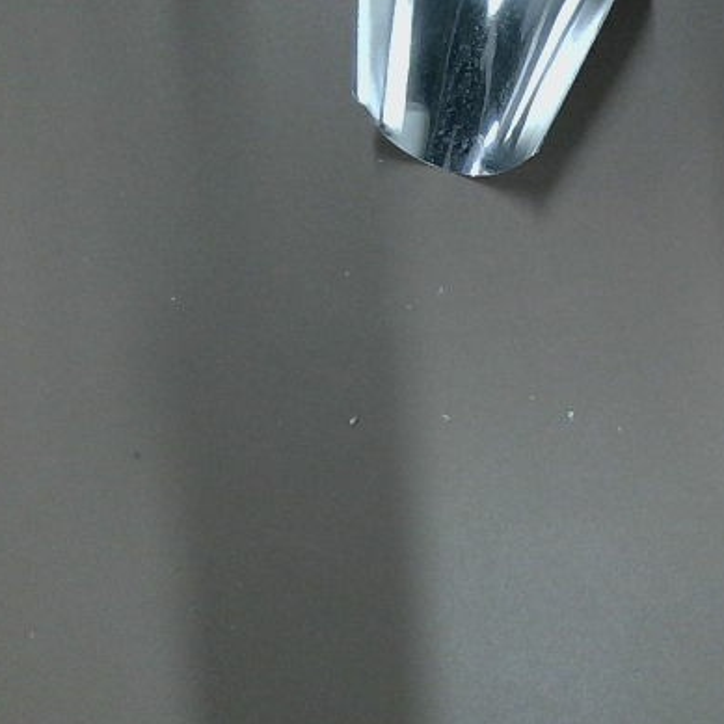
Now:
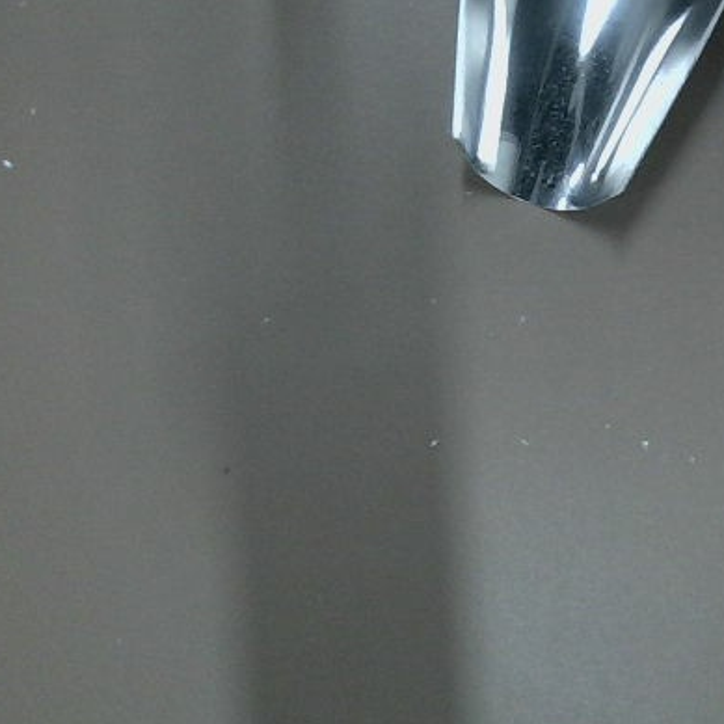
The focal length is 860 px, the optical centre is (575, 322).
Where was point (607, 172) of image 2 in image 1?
[520, 133]
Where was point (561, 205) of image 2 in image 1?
[474, 170]
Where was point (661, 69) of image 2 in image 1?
[572, 24]
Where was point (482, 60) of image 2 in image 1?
[386, 21]
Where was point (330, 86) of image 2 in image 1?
[232, 52]
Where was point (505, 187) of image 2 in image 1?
[416, 153]
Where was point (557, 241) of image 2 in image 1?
[473, 207]
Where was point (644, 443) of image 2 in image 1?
[572, 414]
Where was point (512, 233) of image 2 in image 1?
[428, 201]
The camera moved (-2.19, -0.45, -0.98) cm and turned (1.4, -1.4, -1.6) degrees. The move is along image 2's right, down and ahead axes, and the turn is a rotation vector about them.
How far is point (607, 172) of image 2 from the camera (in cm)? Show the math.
Same point in image 1: (520, 133)
Lens distortion: small
Corrected for the turn = (520, 133) rotated by (-1.4, 1.4, 1.6) degrees = (546, 154)
Shift in x = 546 - 607 = -61 px
Pixels from centre = 546 - 575 = -29 px
Depth = (focal length × move right - pixels from centre × move ahead) / shift = (860 × (-2.19) - (-29) × (-0.98)) / (-61) = (-1883.4 - 28.42) / (-61) = -1911.82 / (-61) = 31.3 cm
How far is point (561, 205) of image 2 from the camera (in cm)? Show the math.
Same point in image 1: (474, 170)
Lens distortion: small
Corrected for the turn = (474, 170) rotated by (-1.4, 1.4, 1.6) degrees = (500, 189)
Shift in x = 500 - 561 = -61 px
Pixels from centre = 500 - 575 = -75 px
Depth = (focal length × move right - pixels from centre × move ahead) / shift = (860 × (-2.19) - (-75) × (-0.98)) / (-61) = (-1883.4 - 73.5) / (-61) = -1956.9 / (-61) = 32.1 cm
